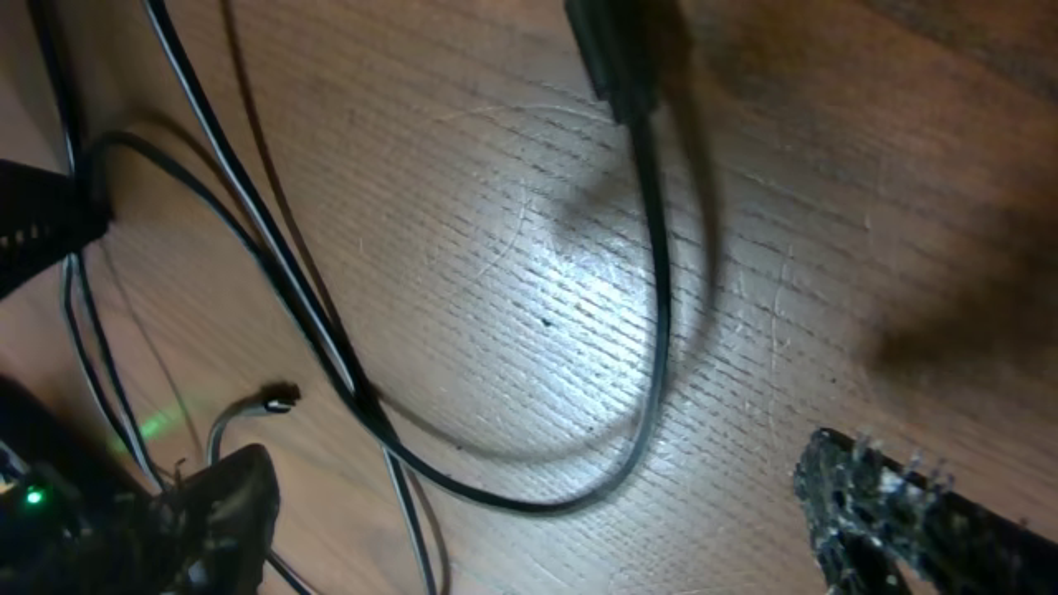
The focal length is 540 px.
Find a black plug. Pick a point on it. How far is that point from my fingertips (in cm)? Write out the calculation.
Where the fingertips would meet: pixel (523, 492), depth ≈ 9.5 cm
Black plug: pixel (630, 88), depth ≈ 10.1 cm
Ahead = object depth - fingertip depth = 10.1 - 9.5 = 0.6 cm
Right of the fingertips ≈ 2.0 cm
Down from the fingertips ≈ -7.4 cm
Distance = sqrt(ahead^2 + right^2 + down^2) = sqrt(0.6^2 + 2.0^2 + (-7.4)^2) = 7.7 cm
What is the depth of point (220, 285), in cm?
20.4
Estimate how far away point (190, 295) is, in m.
0.217
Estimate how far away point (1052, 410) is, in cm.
9.3
